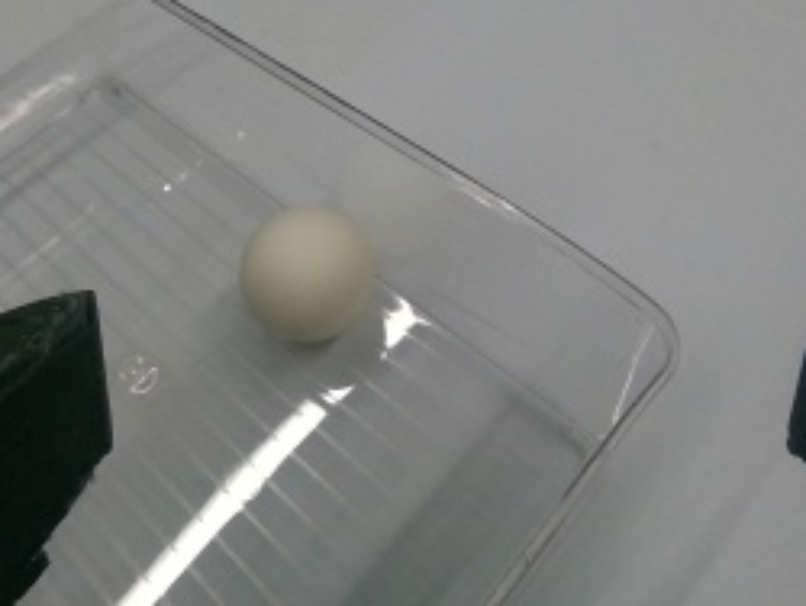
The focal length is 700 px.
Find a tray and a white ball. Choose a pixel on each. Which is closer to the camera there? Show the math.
Tray: at (24, 143), depth ≈ 28.9 cm
White ball: at (307, 272), depth ≈ 21.4 cm
Compare the depths: 21.4 < 28.9
Answer: white ball
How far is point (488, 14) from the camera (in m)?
0.303
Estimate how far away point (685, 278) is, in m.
0.231
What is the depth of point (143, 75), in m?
0.304
